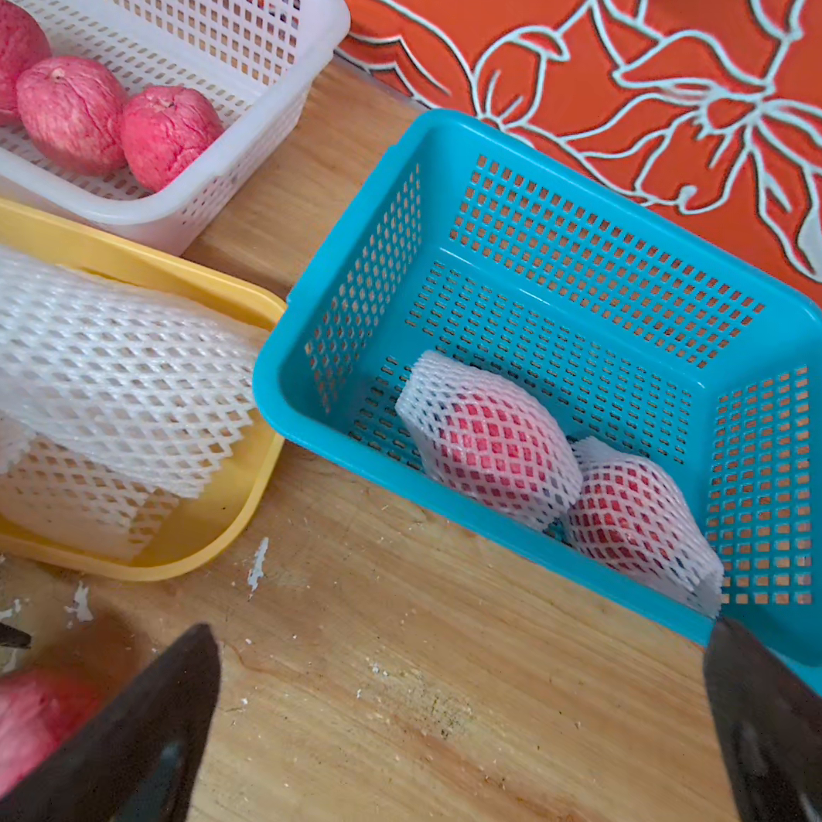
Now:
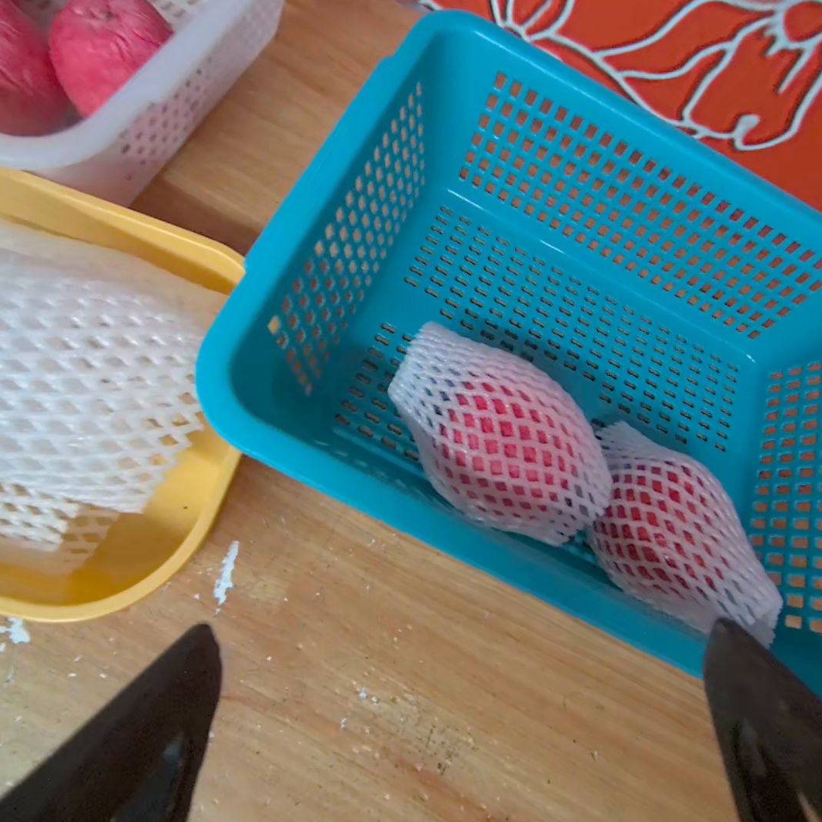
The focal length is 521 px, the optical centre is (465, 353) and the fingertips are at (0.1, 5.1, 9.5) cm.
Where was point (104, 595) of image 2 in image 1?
[164, 562]
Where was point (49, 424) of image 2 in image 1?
[140, 414]
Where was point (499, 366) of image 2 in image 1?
[486, 382]
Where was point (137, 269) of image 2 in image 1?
[193, 306]
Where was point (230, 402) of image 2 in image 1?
[280, 401]
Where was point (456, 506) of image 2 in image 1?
[453, 500]
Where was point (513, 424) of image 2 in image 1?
[499, 426]
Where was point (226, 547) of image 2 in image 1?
[257, 542]
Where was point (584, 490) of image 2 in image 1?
[558, 482]
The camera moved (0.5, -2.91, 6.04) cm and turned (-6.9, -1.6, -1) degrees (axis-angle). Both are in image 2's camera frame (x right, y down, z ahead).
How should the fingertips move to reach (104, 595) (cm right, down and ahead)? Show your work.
In image 1: (164, 562)
Lens distortion: small
Without the rotation = (164, 562) rotated by (6.9, 1.6, 1) degrees = (191, 485)
Disparity in y = 485 − 595 = -110 px
Pixels from centre = 485 − 353 = 132 px
Depth = (focal length × move down − pixels from centre × move ahead) ÷ disparity = (521 × (-2.91) − 132 × 6.04) ÷ (-110) = (-1516.11 − 797.28) ÷ (-110) = -2313.39 ÷ (-110) = 21.0 cm
Right of the camera ≈ -14.5 cm
Down from the camera ≈ 9.2 cm
Offset = (right, down, depth) − fingertips = (-14.5, 9.2, 21.0) − (0.1, 5.1, 9.5) = (-14.6, 4.1, 11.5) cm
Is that point where the fingertips would close? no
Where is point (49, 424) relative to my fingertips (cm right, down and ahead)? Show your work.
In image 1: (140, 414)
Lens distortion: small
Without the rotation = (140, 414) rotated by (6.9, 1.6, 1) degrees = (161, 345)
Disparity in x = 161 − 49 = 112 px
Pixels from centre = 161 − 465 = -304 px
Depth = (focal length × move right − pixels from centre × move ahead) ÷ disparity = (521 × 0.5 − (-304) × 6.04) ÷ 112 = (260.5 − (-1836.16)) ÷ 112 = 2096.66 ÷ 112 = 18.7 cm
Right of the camera ≈ -15.0 cm
Down from the camera ≈ 2.4 cm
Offset = (right, down, depth) − fingertips = (-15.0, 2.4, 18.7) − (0.1, 5.1, 9.5) = (-15.1, -2.7, 9.2) cm
Is that point where the fingertips would close? no
